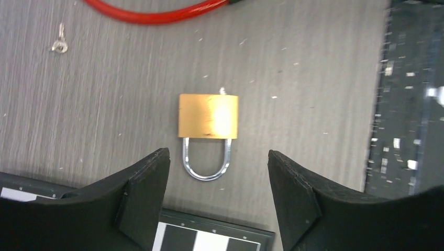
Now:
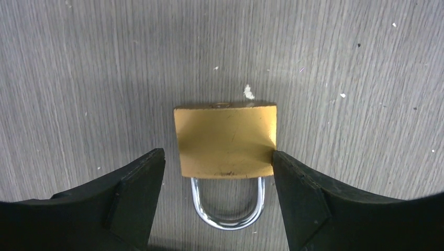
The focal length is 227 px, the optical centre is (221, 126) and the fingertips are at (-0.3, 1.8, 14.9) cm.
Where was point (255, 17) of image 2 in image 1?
[228, 52]
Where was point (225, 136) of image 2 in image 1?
[208, 110]
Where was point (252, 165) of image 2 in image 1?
[222, 130]
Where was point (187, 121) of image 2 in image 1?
[186, 101]
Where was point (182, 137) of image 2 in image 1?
[182, 111]
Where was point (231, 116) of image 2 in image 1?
[212, 98]
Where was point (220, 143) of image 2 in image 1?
[205, 114]
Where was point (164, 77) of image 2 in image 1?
[175, 78]
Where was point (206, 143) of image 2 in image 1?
[196, 114]
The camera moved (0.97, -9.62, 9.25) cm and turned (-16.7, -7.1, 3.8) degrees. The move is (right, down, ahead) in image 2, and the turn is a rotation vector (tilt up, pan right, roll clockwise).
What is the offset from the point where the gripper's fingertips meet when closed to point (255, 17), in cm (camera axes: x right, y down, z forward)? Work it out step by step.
Same point in image 1: (228, 52)
Lens distortion: small
With the camera's turn undone = (228, 52) rotated by (16.7, 7.1, -3.8) degrees = (252, -34)
Disparity in y = -34 - 17 = -51 px
Pixels from centre = -34 - 126 = -160 px
Depth = (focal length * move down - pixels from centre * move ahead) / disparity = (227 * (-9.62) - (-160) * 9.25) / (-51) = (-2183.74 - (-1480)) / (-51) = -703.74 / (-51) = 13.8 cm
Right of the camera = (x - centre x) * depth / focal length = (255 - 221) * 13.8 / 227 = 2.1 cm
Down from the camera = (y - centre y) * depth / focal length = (17 - 126) * 13.8 / 227 = -6.6 cm
Offset = (right, down, depth) - fingertips = (2.1, -6.6, 13.8) - (-0.3, 1.8, 14.9) = (2.4, -8.4, -1.1) cm
Would closing now pinch that exact spot? no
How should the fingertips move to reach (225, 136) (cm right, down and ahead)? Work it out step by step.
Same point in image 1: (208, 110)
Lens distortion: small
With the camera's turn undone = (208, 110) rotated by (16.7, 7.1, -3.8) degrees = (233, 40)
Disparity in y = 40 - 136 = -96 px
Pixels from centre = 40 - 126 = -86 px
Depth = (focal length * move down - pixels from centre * move ahead) / disparity = (227 * (-9.62) - (-86) * 9.25) / (-96) = (-2183.74 - (-795.5)) / (-96) = -1388.24 / (-96) = 14.5 cm
Right of the camera = (x - centre x) * depth / focal length = (225 - 221) * 14.5 / 227 = 0.3 cm
Down from the camera = (y - centre y) * depth / focal length = (136 - 126) * 14.5 / 227 = 0.6 cm
Offset = (right, down, depth) - fingertips = (0.3, 0.6, 14.5) - (-0.3, 1.8, 14.9) = (0.6, -1.2, -0.4) cm
Would closing now pinch that exact spot? maybe
